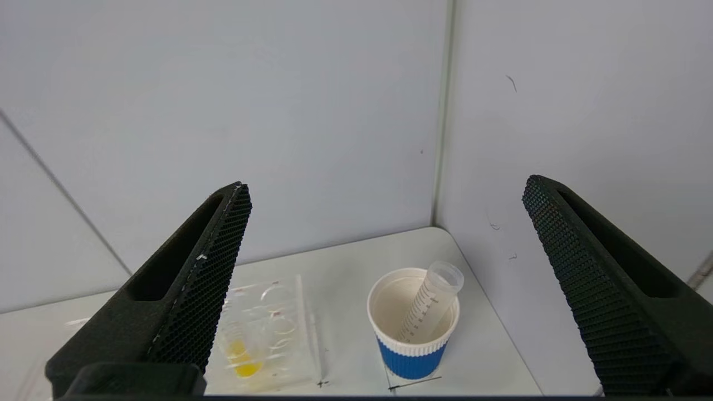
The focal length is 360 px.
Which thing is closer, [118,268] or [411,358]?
[411,358]

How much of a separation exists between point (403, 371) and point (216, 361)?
0.591ft

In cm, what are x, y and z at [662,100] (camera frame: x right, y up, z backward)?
(14.0, 4.8, -16.6)

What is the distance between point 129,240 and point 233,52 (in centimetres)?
25.6

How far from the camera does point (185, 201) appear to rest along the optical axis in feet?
1.310

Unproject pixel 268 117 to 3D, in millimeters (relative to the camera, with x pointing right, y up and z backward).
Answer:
(-90, 86, -358)

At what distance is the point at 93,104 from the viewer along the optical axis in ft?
1.033

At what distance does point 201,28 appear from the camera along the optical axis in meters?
0.295

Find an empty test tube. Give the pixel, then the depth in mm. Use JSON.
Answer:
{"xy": [429, 303], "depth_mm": 305}

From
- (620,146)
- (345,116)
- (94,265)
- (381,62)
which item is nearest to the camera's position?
(620,146)

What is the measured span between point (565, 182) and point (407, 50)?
0.191m

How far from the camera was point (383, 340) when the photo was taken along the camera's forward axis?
0.295 m

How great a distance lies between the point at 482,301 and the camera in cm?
40.5

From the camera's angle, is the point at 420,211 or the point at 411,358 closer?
the point at 411,358

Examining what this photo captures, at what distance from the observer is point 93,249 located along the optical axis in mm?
414

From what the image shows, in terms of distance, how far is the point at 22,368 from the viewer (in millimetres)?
384

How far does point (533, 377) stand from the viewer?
0.339 meters

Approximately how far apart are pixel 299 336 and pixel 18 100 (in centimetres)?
32.0
